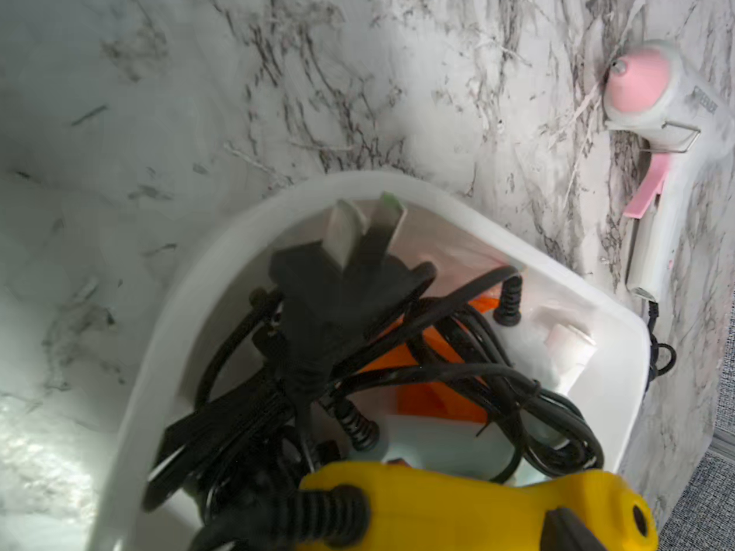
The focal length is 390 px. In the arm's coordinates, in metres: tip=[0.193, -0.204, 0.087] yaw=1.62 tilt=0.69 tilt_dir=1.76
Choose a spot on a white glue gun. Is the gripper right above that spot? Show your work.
White glue gun: pixel (661, 101)
Spot straight below the gripper: (284, 383)
Offset right in the picture ≈ 0.213 m
Offset up in the picture ≈ 0.100 m
Picture right, in the arm's axes = (cos(yaw), sin(yaw)) = (cos(1.62), sin(1.62)) = (-0.049, 0.999)
Picture up, in the arm's axes = (-sin(yaw), cos(yaw)) = (-0.999, -0.049)
Move = offset right · picture right + offset up · picture up = 0.213 · (-0.049, 0.999) + 0.100 · (-0.999, -0.049) = (-0.110, 0.208) m
Target = tip + move = (0.193, -0.204) + (-0.110, 0.208) = (0.083, 0.004) m
Length of the move = √((-0.110)² + 0.208²) = 0.235 m
Lined up (within 0.02 m)? 0.235 ≥ 0.02, so no
